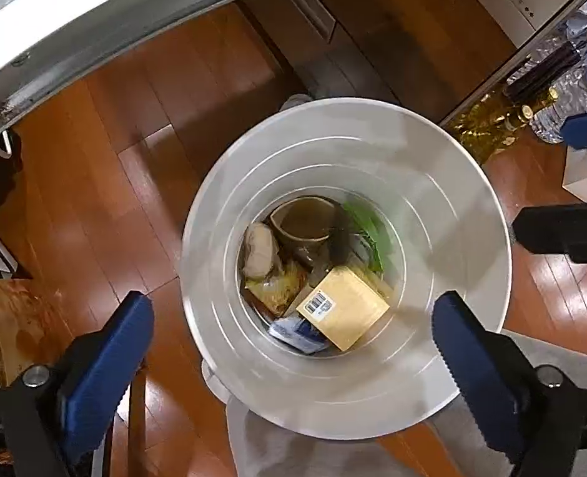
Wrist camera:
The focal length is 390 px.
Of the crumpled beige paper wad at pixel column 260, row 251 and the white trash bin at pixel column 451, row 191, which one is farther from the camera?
the crumpled beige paper wad
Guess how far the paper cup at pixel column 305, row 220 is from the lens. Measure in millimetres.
476 mm
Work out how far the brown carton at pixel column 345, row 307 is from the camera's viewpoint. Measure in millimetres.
407 mm
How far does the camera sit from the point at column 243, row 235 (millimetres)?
428 mm
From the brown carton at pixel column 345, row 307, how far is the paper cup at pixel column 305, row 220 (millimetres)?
126 mm
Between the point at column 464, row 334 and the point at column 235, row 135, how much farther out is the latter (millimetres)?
703 mm
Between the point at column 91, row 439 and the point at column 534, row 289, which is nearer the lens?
the point at column 91, row 439
